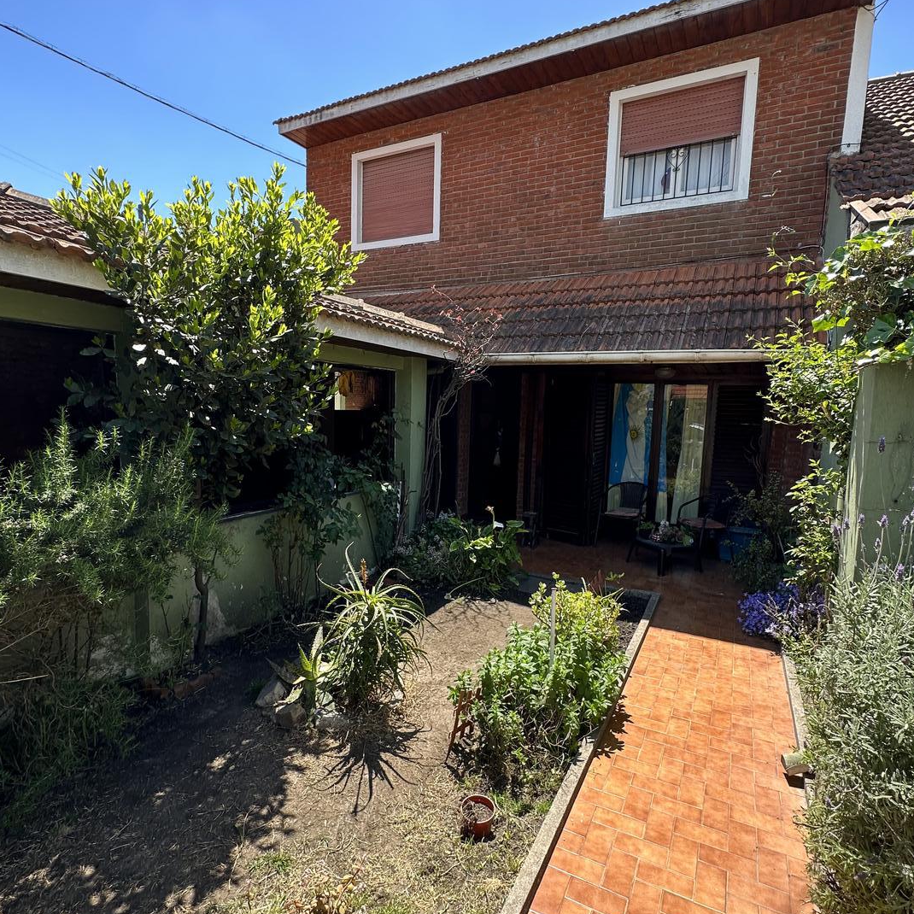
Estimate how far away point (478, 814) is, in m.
3.236
